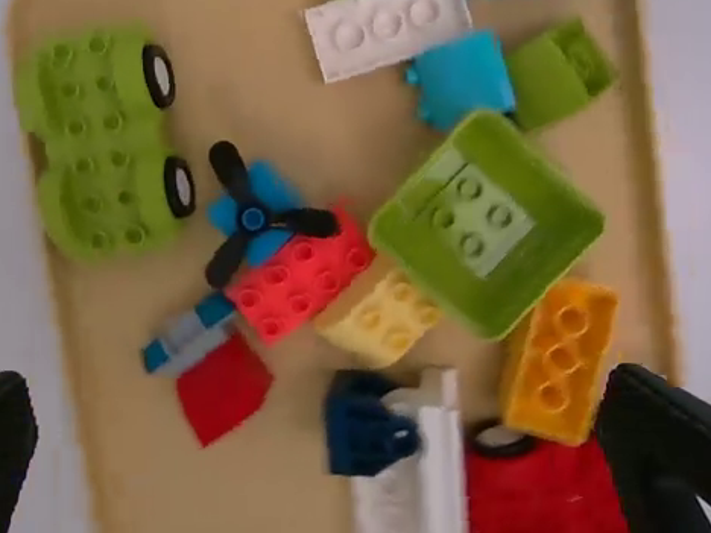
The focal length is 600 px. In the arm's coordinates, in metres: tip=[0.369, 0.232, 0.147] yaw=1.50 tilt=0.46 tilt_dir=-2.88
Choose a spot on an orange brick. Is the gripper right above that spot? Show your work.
Orange brick: pixel (559, 359)
Where the gripper would land: (377, 259)
Error right in the image ~ 0.074 m
Error up in the image ~ -0.041 m
Image right, in the arm's axes = (cos(yaw), sin(yaw)) = (cos(1.50), sin(1.50)) = (0.071, 0.997)
Image up, in the arm's axes = (-sin(yaw), cos(yaw)) = (-0.997, 0.071)
Move = error right * image right + error up * image up = 0.074 * (0.071, 0.997) + (-0.041) * (-0.997, 0.071) = (0.046, 0.071) m
New position = tip + move = (0.369, 0.232) + (0.046, 0.071) = (0.415, 0.303) m
Length of the move = sqrt(0.046**2 + 0.071**2) = 0.085 m
Lined up (within 0.02 m)? 0.085 >= 0.02, so no
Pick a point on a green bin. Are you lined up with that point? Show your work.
Green bin: pixel (435, 274)
Where the gripper would land: (377, 259)
Error right in the image ~ 0.023 m
Error up in the image ~ -0.003 m
Image right, in the arm's axes = (cos(yaw), sin(yaw)) = (cos(1.50), sin(1.50)) = (0.071, 0.997)
Image up, in the arm's axes = (-sin(yaw), cos(yaw)) = (-0.997, 0.071)
Move = error right * image right + error up * image up = 0.023 * (0.071, 0.997) + (-0.003) * (-0.997, 0.071) = (0.005, 0.023) m
New position = tip + move = (0.369, 0.232) + (0.005, 0.023) = (0.374, 0.255) m
Length of the move = sqrt(0.005**2 + 0.023**2) = 0.024 m
Lined up (within 0.02 m)? 0.024 >= 0.02, so no
